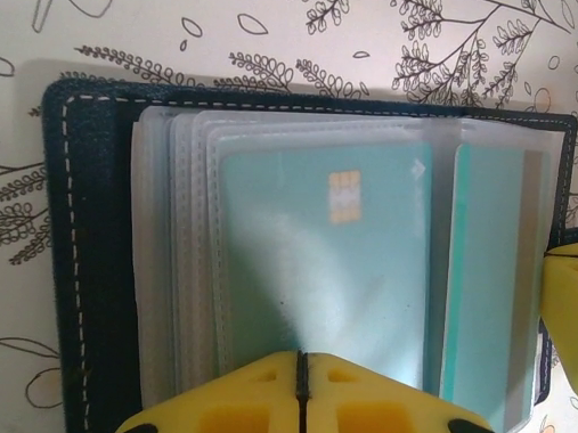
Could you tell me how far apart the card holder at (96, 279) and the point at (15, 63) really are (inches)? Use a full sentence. The distance separating the card holder at (96, 279) and the point at (15, 63) is roughly 1.6 inches.
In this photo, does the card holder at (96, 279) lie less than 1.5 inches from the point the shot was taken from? No.
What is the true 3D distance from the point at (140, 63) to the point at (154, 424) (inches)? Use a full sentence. From the point at (140, 63) to the point at (154, 424) it is 2.5 inches.
